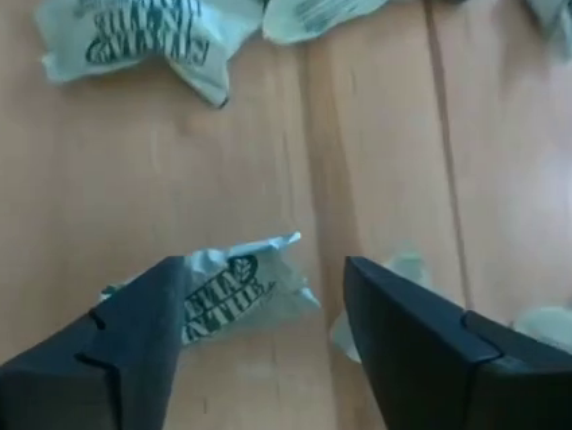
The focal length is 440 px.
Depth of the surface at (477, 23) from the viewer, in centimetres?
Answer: Close to 14.6 centimetres.
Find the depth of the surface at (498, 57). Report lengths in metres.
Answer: Around 0.147 metres.
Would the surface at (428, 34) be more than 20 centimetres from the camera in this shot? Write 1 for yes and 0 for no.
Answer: 0
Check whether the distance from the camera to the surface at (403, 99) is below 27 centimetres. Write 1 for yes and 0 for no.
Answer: 1
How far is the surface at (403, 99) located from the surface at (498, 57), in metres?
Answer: Best guess: 0.037 metres.
